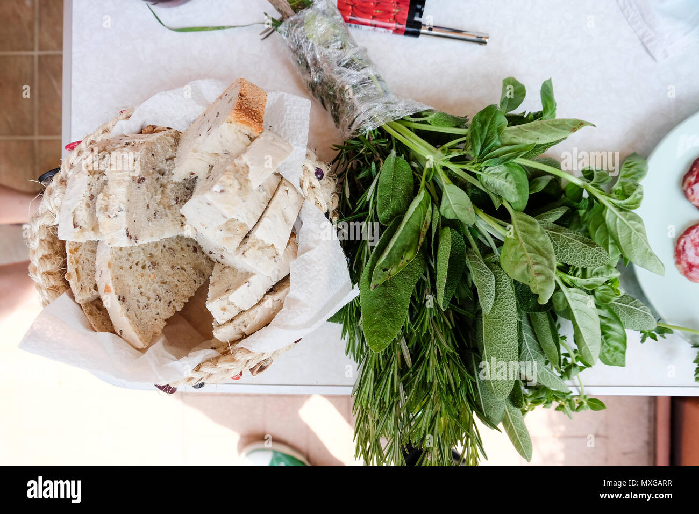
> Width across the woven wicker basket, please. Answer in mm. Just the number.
223
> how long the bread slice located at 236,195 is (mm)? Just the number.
96
